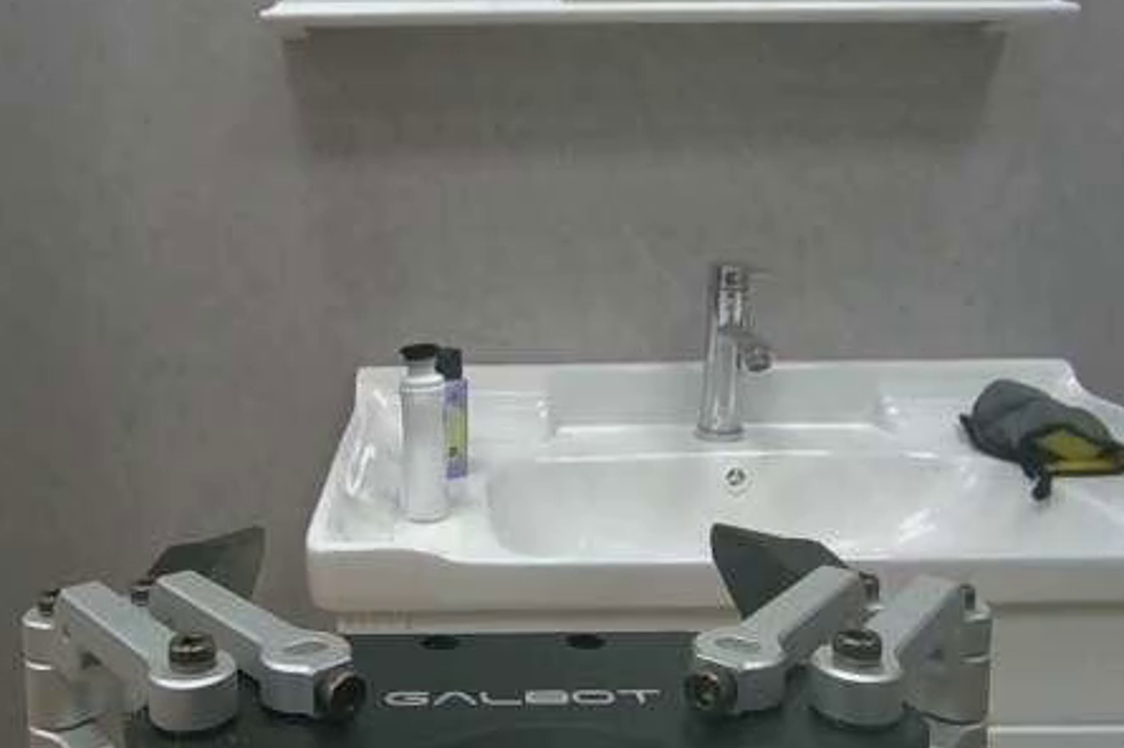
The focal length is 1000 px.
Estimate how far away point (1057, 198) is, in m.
1.112
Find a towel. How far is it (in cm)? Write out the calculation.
Pixel: (1046, 433)
Opposite edges: (985, 390), (1090, 477)
Apparent size = √((1090 − 985)² + (477 − 390)²) = 136 px
True size ≈ 13.5 cm
Depth = focal length × true size / apparent size = 1000 × 13.5 / 136 = 99.3 cm
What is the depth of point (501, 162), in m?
1.109
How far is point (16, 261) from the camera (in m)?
1.134
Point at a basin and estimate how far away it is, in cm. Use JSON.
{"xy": [789, 496], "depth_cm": 103.0}
